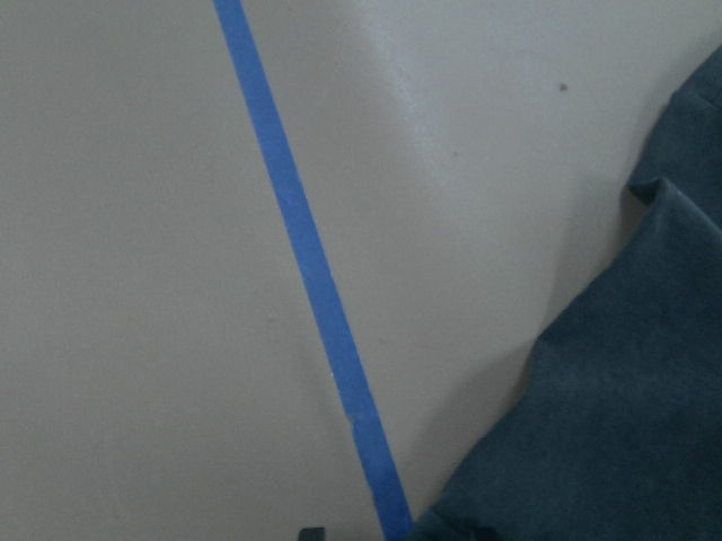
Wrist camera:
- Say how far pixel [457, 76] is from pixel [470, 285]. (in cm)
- Just about 8.6 cm.
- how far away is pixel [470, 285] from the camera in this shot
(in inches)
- I'd say 7.3 in.
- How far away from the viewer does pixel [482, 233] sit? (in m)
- Estimated at 0.192 m.
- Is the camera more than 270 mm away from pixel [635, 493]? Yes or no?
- no
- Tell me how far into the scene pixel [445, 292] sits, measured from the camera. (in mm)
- The camera is 184 mm from pixel [445, 292].
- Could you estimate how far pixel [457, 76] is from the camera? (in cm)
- Roughly 20.8 cm from the viewpoint.
